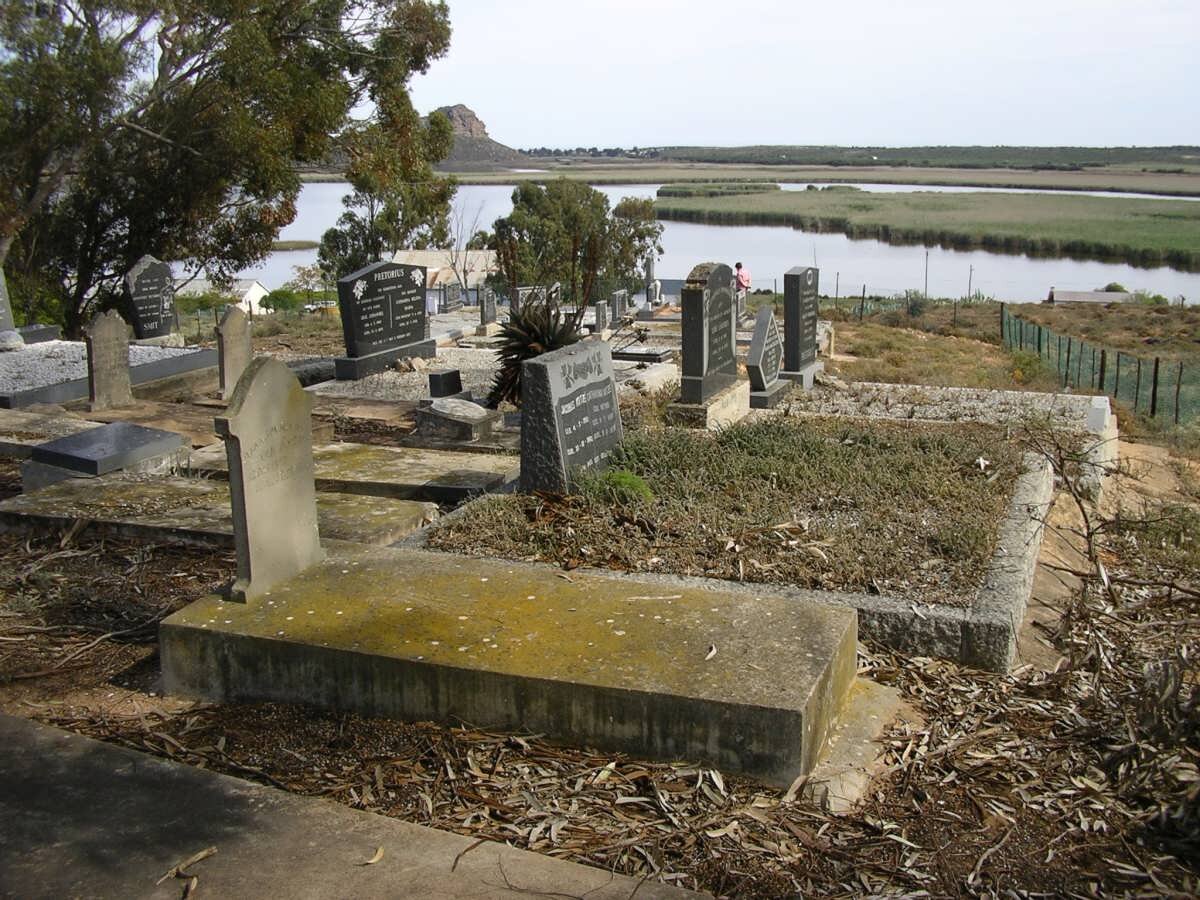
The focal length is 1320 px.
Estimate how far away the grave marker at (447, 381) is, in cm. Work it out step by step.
Edges: (428, 383), (462, 383)
Physical size parallel to the image plane ≈ 26.3 cm
Size in the image = 462 - 428 = 34 px
Depth = focal length × physical size / size in the image = 1320 × 26.3 / 34 = 1021.1 cm
